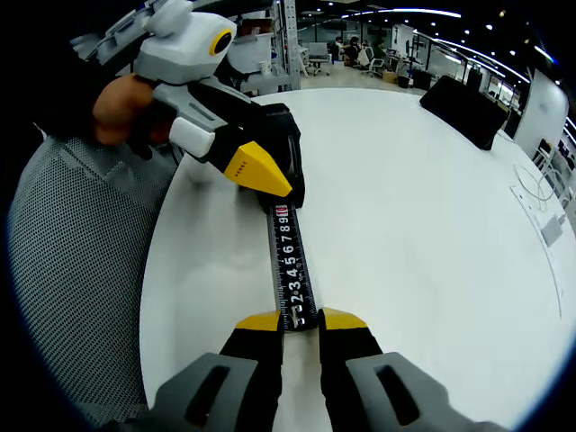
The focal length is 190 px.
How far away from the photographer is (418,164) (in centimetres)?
21.7

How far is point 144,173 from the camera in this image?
0.20 meters

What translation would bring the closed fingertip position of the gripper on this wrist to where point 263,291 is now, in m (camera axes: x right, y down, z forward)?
(-0.029, -0.008, 0.012)

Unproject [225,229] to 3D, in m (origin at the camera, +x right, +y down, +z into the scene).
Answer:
(-0.067, 0.009, 0.175)

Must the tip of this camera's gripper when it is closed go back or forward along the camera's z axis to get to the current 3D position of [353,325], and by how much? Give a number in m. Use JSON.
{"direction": "back", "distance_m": 0.042}

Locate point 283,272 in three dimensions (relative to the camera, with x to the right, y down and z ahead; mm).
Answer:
(-8, 37, 132)

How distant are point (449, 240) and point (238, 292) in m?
0.20

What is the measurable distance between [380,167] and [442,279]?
0.485 ft

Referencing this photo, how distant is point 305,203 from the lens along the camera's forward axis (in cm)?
18.6

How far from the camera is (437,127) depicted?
29.6 centimetres

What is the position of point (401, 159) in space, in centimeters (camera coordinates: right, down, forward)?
(14.5, -8.3, 22.2)

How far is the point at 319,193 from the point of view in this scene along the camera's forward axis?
19.3 centimetres

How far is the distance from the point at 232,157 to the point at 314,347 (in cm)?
14.3

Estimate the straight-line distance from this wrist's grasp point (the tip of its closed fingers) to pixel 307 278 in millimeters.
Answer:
22

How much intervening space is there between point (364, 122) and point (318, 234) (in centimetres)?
24.4

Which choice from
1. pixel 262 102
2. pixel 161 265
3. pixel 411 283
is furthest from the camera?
pixel 262 102

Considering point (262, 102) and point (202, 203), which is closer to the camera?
point (202, 203)

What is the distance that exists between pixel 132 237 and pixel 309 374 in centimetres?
23.5

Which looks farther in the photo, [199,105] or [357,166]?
[357,166]

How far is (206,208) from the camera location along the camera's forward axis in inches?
7.66

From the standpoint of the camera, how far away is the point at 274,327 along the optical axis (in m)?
0.08

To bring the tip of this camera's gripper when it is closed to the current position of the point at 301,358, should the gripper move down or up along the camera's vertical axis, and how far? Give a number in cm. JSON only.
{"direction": "down", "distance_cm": 3.2}

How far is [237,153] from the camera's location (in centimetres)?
12.0

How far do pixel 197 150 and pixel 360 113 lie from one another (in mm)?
321

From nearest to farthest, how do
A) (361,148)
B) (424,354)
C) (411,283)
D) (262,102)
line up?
(424,354)
(411,283)
(361,148)
(262,102)

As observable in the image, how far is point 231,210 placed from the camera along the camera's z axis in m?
0.19

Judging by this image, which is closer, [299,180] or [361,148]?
[299,180]
